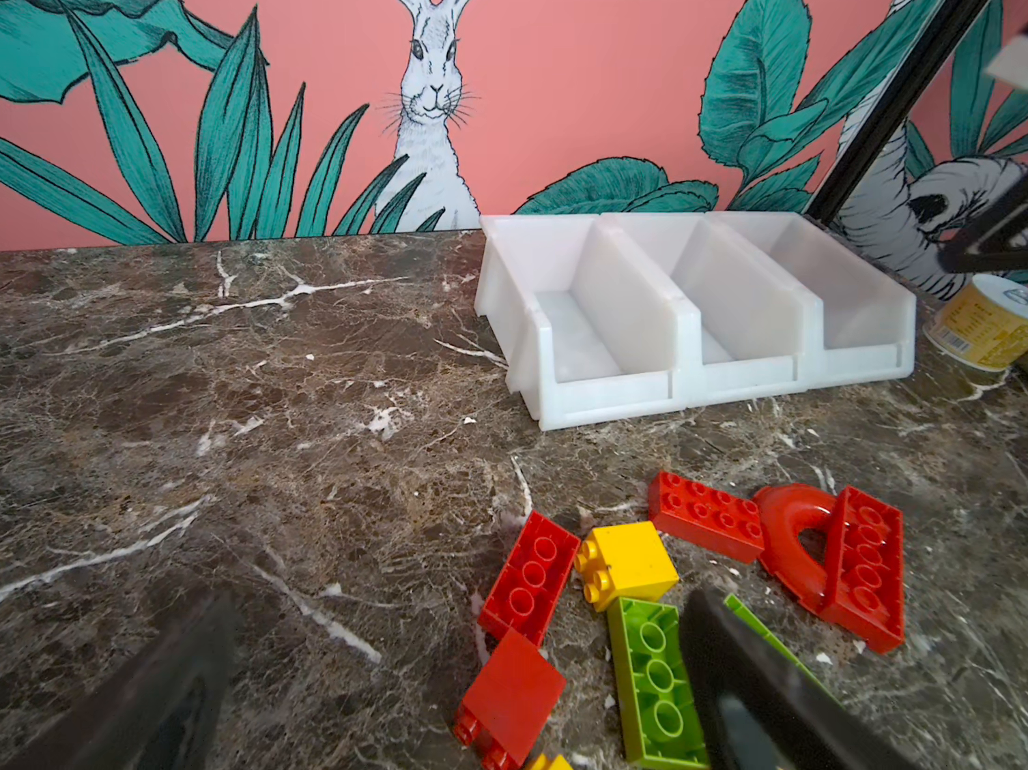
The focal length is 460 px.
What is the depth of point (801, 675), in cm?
7.0
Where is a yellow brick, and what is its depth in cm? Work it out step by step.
Pixel: (622, 561)
Edges: (579, 573), (668, 556)
Apparent size = sqrt((668 - 579)^2 + (573 - 556)^2) = 91 px
Real size: about 5.0 cm
Distance from the camera = focal length * real size / apparent size = 460 * 5.0 / 91 = 25.3 cm
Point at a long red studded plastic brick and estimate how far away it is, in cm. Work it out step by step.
Pixel: (712, 518)
Edges: (696, 544), (717, 490)
Apparent size = sqrt((717 - 696)^2 + (544 - 490)^2) = 58 px
Real size: about 3.7 cm
Distance from the camera = focal length * real size / apparent size = 460 * 3.7 / 58 = 29.3 cm
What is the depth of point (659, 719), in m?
0.220
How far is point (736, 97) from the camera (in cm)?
58.0
